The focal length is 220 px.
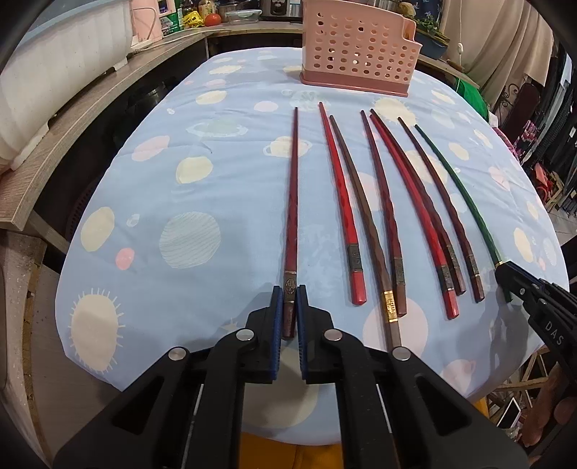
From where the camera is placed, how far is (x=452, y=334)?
11.2 centimetres

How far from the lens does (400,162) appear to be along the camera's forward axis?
18.9 centimetres

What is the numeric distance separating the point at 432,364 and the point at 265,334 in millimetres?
115

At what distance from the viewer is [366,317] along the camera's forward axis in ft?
0.400

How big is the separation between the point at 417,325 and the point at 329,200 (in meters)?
0.110

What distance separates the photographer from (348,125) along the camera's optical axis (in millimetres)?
220

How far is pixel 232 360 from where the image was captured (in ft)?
0.197

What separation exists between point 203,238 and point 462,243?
20.7cm

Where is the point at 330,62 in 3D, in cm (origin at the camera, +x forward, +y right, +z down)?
(24.5, 6.0, -24.6)

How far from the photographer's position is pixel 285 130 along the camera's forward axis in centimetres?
20.9

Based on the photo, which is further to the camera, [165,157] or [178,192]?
[165,157]

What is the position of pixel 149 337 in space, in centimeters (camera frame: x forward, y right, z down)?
(10.9, -8.9, 6.6)

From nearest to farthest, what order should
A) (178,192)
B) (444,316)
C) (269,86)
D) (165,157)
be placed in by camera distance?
(444,316), (178,192), (165,157), (269,86)

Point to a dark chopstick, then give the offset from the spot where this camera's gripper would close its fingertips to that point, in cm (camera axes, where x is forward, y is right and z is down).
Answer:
(292, 202), offset (3.1, 0.3, -5.8)

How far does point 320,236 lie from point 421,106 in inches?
11.95

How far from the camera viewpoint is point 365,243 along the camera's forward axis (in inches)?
5.80

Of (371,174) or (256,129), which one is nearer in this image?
(371,174)

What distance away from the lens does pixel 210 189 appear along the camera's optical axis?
167 mm
